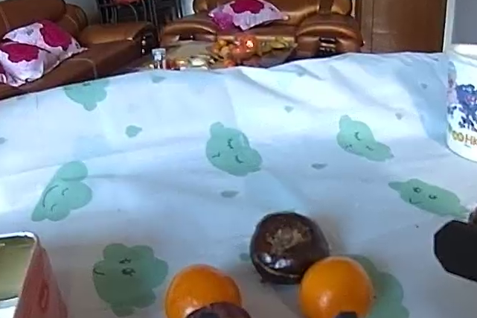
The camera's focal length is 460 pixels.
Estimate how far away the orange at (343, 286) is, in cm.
22.4
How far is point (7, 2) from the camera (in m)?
2.56
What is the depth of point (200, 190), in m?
0.34
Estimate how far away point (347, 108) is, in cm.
43.0
